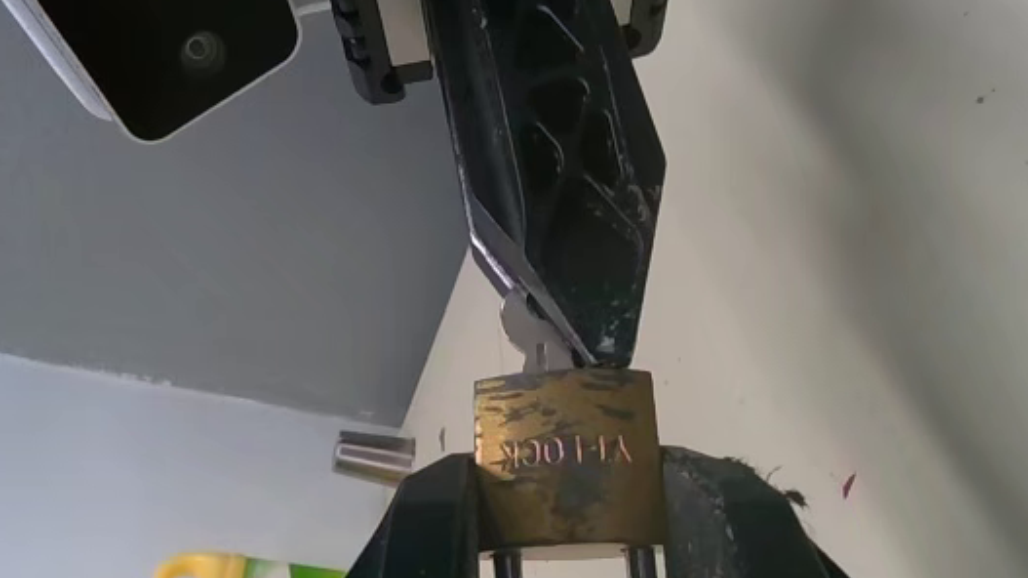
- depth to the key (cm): 11.3
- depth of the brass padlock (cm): 9.6
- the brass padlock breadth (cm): 2.3
